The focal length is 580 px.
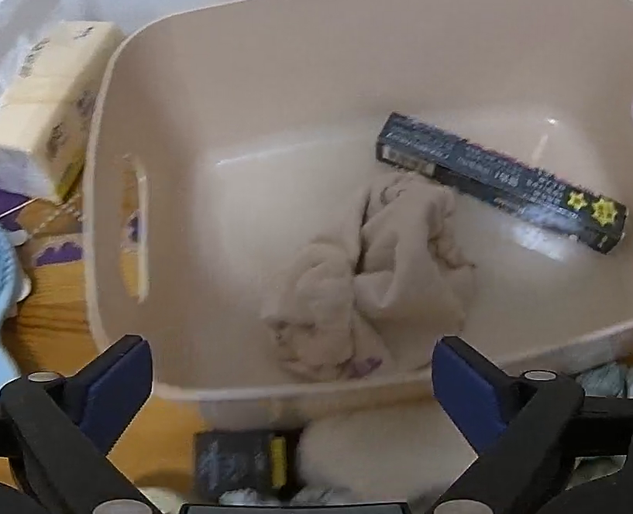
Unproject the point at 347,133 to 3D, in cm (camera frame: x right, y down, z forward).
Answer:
(2.1, -8.2, 38.3)

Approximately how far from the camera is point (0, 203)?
37.5 cm

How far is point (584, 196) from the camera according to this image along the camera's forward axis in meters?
0.324

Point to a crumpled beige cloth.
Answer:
[373, 275]

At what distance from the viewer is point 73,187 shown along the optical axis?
378 mm

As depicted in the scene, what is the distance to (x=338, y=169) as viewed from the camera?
37.2 cm

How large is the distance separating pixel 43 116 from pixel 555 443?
0.348 meters

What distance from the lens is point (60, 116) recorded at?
1.122 feet

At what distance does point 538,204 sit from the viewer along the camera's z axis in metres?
0.333

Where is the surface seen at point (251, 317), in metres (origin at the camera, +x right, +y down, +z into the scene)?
(-0.037, 0.034, 0.327)

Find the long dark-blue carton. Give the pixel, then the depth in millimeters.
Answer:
(501, 183), 337 millimeters

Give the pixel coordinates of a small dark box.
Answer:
(239, 464)

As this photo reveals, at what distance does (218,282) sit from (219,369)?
5.4cm

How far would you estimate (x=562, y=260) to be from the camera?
33.3 centimetres

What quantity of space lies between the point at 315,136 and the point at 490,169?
11.8 centimetres

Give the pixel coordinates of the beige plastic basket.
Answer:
(566, 49)

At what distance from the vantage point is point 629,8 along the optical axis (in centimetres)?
29.5

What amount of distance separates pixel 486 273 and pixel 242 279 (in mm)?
144
